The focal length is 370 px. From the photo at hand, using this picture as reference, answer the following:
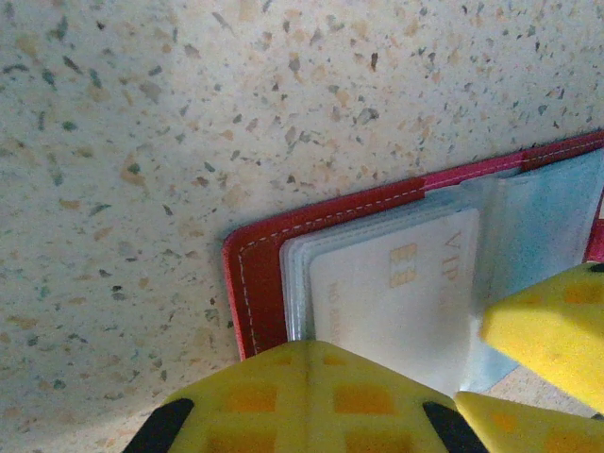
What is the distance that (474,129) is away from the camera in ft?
0.350

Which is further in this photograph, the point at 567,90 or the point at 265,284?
the point at 567,90

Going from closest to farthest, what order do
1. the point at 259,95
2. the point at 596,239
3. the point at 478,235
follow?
1. the point at 259,95
2. the point at 478,235
3. the point at 596,239

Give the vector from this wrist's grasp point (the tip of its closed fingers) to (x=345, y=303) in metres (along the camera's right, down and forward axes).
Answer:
(0.010, -0.015, -0.001)

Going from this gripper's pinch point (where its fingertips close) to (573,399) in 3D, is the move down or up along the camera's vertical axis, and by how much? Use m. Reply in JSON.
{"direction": "down", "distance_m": 0.085}

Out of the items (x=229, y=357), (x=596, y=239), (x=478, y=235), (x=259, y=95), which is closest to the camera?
(x=259, y=95)

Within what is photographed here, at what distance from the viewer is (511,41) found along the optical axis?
0.101 metres

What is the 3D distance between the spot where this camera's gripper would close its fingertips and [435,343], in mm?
49

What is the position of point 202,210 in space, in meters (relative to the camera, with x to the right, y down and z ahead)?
(-0.021, -0.003, 0.076)

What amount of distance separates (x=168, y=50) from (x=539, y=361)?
0.137 metres

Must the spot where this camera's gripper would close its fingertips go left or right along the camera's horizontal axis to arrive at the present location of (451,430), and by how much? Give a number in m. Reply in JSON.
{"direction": "right", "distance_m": 0.021}

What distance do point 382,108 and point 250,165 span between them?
36 mm

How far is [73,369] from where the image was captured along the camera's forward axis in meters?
0.075

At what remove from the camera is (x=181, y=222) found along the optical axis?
7.5 centimetres

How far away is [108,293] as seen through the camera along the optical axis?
0.073 meters

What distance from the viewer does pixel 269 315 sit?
0.089 m

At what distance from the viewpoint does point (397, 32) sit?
0.272 feet

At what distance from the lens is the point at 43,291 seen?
0.067 metres

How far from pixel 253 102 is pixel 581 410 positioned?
1.091ft

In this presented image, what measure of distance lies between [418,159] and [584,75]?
0.075 m

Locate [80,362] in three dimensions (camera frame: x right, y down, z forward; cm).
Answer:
(-4.6, 2.8, 7.5)

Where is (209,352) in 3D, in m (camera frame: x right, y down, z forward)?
(-0.023, 0.031, 0.090)

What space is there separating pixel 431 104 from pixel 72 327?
9.8 centimetres

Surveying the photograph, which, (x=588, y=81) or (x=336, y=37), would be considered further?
(x=588, y=81)

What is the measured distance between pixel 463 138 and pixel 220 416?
0.311 feet

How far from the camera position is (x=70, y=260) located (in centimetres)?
6.7

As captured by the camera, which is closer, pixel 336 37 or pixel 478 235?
pixel 336 37
